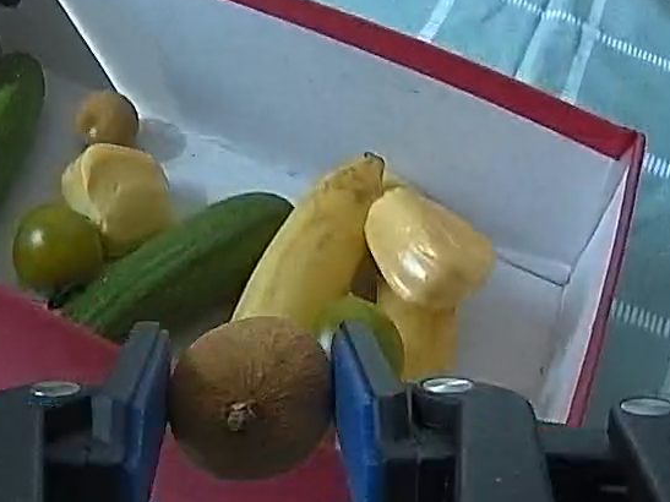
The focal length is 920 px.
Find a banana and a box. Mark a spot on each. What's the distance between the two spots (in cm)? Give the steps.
Banana: at (315, 258), depth ≈ 32.9 cm
Box: at (254, 87), depth ≈ 40.1 cm
Offset across the image ≈ 6.8 cm
Depth offset = 40.1 - 32.9 = 7.2 cm
Total distance = √(offset across the image² + depth offset²) = √(6.8² + 7.2²) = 9.9 cm
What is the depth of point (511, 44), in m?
0.517
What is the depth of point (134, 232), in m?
0.365
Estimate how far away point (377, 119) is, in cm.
37.9
